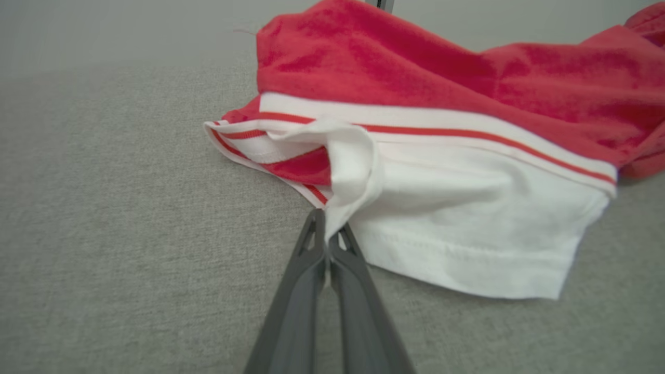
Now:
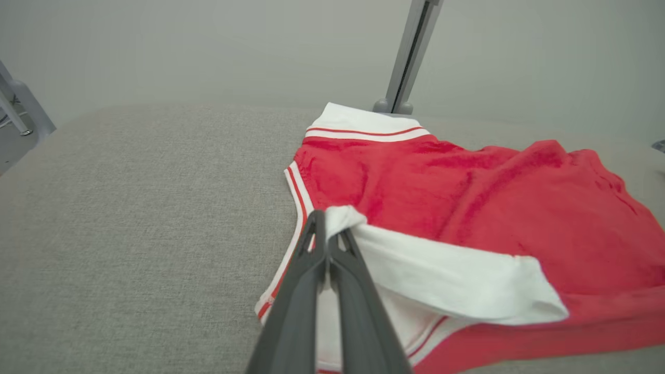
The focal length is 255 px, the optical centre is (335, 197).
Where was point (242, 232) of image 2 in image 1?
[154, 196]
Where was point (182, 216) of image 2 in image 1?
[63, 187]
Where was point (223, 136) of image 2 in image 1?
[140, 80]
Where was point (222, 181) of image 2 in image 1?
[130, 131]
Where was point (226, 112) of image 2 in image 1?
[149, 57]
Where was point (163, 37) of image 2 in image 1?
out of view
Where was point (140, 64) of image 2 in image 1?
[63, 38]
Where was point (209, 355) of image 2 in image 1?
out of view
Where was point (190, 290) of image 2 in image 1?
[62, 299]
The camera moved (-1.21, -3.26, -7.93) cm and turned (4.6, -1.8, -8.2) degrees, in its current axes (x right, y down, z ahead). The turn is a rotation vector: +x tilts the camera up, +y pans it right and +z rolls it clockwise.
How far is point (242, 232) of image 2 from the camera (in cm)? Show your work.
Same point in image 1: (154, 196)
Lens distortion: small
With the camera's turn undone = (154, 196) rotated by (-4.6, 1.8, 8.2) degrees = (166, 192)
Shift in x = 166 - 242 = -76 px
Pixels from centre = 166 - 335 = -169 px
Depth = (focal length × move right - pixels from centre × move ahead) / shift = (255 × (-1.21) - (-169) × (-7.93)) / (-76) = (-308.55 - 1340.17) / (-76) = -1648.72 / (-76) = 21.7 cm
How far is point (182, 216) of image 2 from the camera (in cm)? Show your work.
Same point in image 1: (63, 187)
Lens distortion: too large to triangulate
Estimated depth ≈ 21.7 cm
